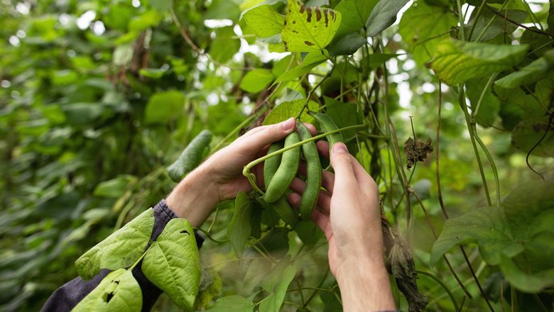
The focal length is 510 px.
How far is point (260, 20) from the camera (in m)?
0.663
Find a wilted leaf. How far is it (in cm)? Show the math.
Pixel: (118, 247)
Endpoints: (79, 275), (153, 222)
Apparent size = sqrt((153 - 79)^2 + (275 - 222)^2) = 91 px
True size ≈ 10.8 cm
Depth = focal length * true size / apparent size = 510 * 10.8 / 91 = 60.5 cm
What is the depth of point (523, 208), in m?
0.544
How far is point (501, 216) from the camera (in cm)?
55.4
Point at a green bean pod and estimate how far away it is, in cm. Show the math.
Pixel: (310, 174)
Endpoints: (301, 123), (309, 218)
Apparent size = sqrt((309 - 301)^2 + (218 - 123)^2) = 95 px
True size ≈ 11.6 cm
Depth = focal length * true size / apparent size = 510 * 11.6 / 95 = 62.3 cm
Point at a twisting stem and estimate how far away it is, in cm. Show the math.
Pixel: (283, 149)
Endpoints: (243, 175), (364, 124)
Apparent size = sqrt((364 - 243)^2 + (175 - 124)^2) = 131 px
True size ≈ 16.3 cm
Depth = focal length * true size / apparent size = 510 * 16.3 / 131 = 63.5 cm
